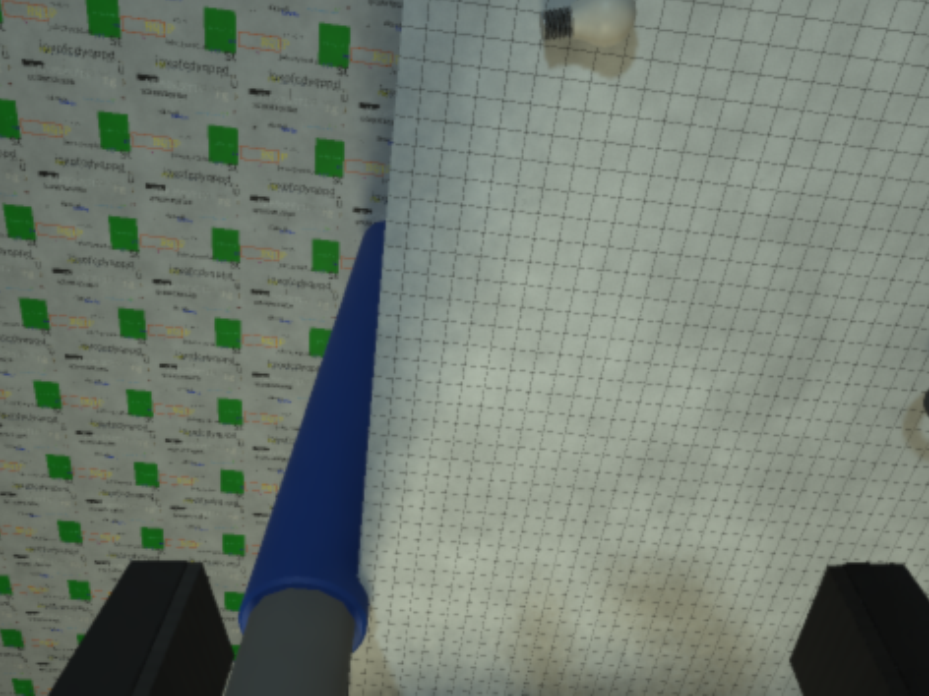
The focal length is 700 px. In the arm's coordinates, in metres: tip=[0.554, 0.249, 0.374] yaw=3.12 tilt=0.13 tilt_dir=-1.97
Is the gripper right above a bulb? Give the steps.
Bulb: pixel (593, 18)
Spot straight below the gripper: (462, 158)
Error right in the picture ≈ 0.059 m
Error up in the picture ≈ 0.066 m
Picture right, in the arm's axes = (cos(yaw), sin(yaw)) = (cos(3.12), sin(3.12)) = (-1.000, 0.022)
Picture up, in the arm's axes = (-sin(yaw), cos(yaw)) = (-0.022, -1.000)
Move = error right × picture right + error up × picture up = 0.059 × (-1.000, 0.022) + 0.066 × (-0.022, -1.000) = (-0.060, -0.065) m
New position = tip + move = (0.554, 0.249) + (-0.060, -0.065) = (0.494, 0.184) m
Length of the move = √((-0.060)² + (-0.065)²) = 0.088 m
Lined up (within 0.02 m)? 0.088 ≥ 0.02, so no
